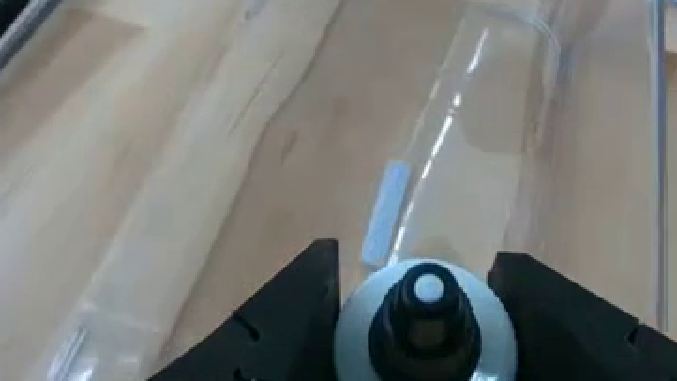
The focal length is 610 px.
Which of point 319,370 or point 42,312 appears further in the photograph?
point 42,312

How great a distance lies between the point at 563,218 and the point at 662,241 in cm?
3.6

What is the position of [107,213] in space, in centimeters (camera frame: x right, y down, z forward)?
(-8.5, 0.8, 23.0)

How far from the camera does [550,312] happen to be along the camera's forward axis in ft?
0.26

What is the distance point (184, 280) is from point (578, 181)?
0.492 feet

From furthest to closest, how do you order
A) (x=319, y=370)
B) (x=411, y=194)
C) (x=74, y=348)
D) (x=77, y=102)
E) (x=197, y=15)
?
(x=197, y=15) > (x=77, y=102) > (x=411, y=194) > (x=74, y=348) > (x=319, y=370)

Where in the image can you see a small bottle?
(422, 333)

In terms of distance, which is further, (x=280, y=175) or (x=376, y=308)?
(x=280, y=175)

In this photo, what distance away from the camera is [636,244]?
0.21 meters

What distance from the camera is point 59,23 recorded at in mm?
281

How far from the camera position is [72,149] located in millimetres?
245

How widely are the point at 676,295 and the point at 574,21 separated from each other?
133 mm

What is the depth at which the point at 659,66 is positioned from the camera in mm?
256

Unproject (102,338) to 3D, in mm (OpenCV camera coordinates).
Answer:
(-78, 49, 205)

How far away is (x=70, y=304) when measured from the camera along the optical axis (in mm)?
211

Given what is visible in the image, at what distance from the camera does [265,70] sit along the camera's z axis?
0.26 m

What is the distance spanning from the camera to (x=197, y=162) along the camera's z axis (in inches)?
9.42
